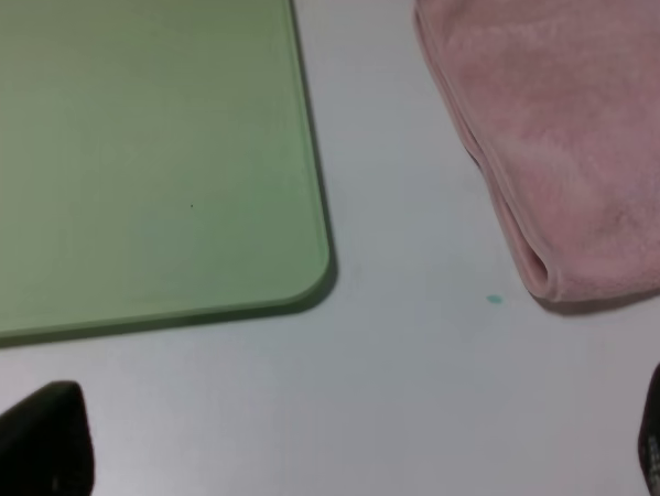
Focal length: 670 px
In the real scene, the surface at [375, 223] and the tray near [148, 155] are separated by 0.15 metres, point to point.
Of the surface at [219, 453] and the tray near [148, 155], the one in front from the camera's view is the surface at [219, 453].
The z-distance from the camera to the surface at [573, 401] is 0.34 metres.
